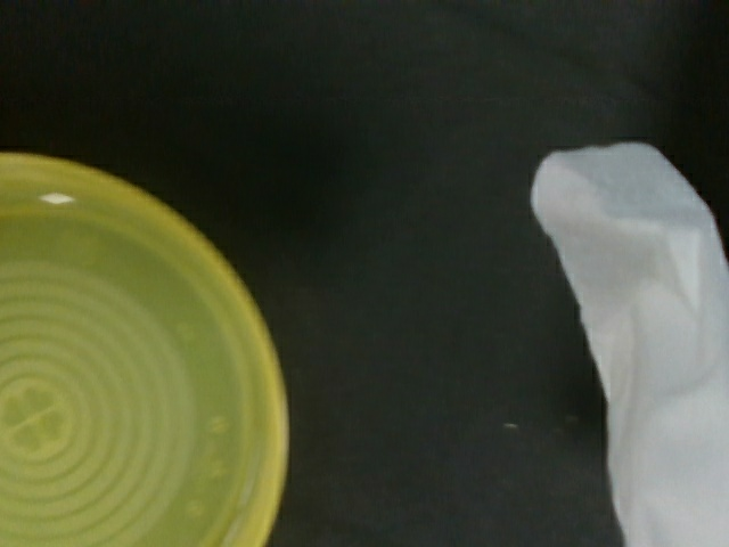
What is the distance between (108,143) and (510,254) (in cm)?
14.9

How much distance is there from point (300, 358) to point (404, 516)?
0.068m

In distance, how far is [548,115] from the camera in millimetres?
245

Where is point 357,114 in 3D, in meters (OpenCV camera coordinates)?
(-0.003, -0.057, 0.247)

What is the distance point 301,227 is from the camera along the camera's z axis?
248mm

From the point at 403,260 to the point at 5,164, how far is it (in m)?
0.138

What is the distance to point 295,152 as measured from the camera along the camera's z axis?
9.75 inches

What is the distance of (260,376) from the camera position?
234 millimetres

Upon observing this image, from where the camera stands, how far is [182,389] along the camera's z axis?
248 mm

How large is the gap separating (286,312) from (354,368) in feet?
0.104

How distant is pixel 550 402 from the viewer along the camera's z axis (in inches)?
9.70

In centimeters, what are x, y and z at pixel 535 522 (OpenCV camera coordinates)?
(6.0, 8.8, 24.7)

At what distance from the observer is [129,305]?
0.814 ft

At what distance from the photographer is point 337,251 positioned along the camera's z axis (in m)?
0.248

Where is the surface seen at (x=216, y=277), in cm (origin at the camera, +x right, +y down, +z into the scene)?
(-5.0, 0.1, 23.4)

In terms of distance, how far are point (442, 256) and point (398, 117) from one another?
0.052m

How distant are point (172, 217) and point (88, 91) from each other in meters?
0.062

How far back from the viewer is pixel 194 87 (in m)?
0.248
